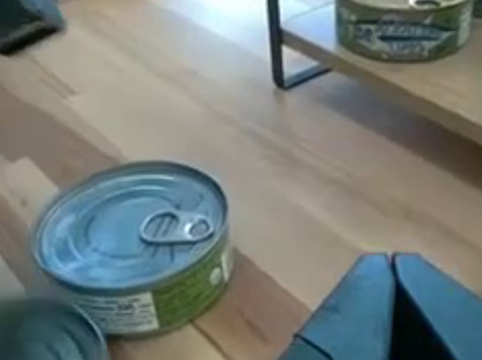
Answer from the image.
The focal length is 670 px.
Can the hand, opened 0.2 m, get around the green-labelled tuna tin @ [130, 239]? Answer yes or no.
yes

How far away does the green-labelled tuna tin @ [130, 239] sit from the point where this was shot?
Depth: 0.289 m.

